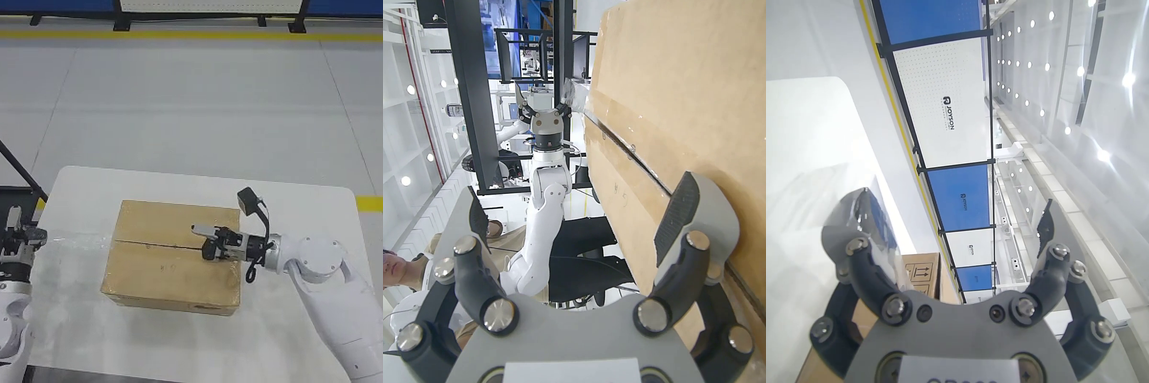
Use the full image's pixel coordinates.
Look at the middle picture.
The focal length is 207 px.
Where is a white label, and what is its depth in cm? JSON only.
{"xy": [572, 372], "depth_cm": 4.9}
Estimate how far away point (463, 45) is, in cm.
61.3
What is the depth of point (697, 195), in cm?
7.9
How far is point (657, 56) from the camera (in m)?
0.129
